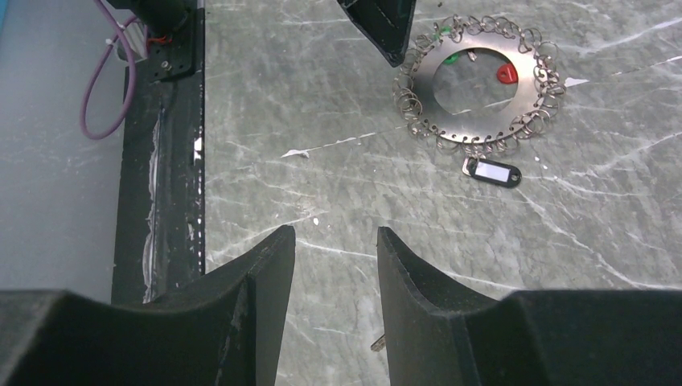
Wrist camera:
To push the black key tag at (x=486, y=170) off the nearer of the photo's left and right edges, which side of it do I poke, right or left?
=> left
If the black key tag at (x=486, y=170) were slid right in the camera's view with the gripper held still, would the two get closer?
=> no
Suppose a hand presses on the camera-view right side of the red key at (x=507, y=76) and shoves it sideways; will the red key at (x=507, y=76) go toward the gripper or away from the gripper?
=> toward the gripper
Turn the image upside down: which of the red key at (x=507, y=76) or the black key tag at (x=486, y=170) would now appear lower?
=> the red key
